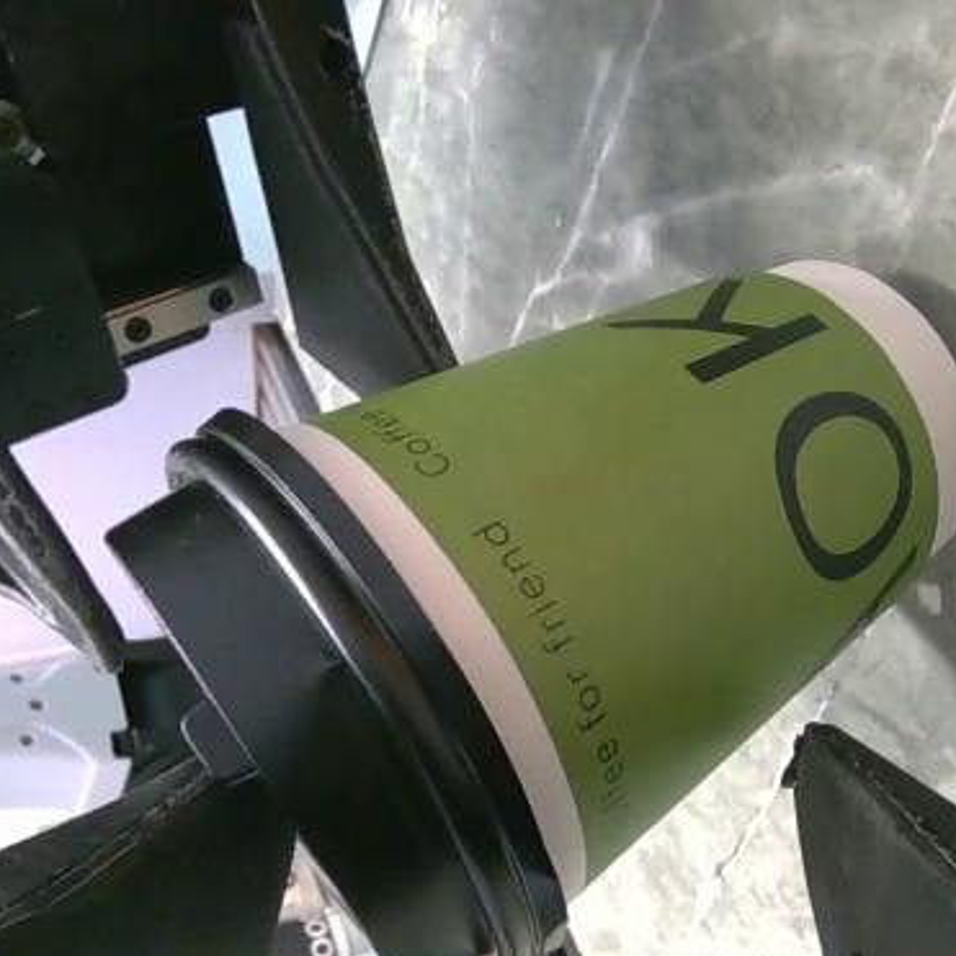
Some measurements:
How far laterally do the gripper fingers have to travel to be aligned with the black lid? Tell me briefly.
Roughly 22 millimeters left for the black lid.
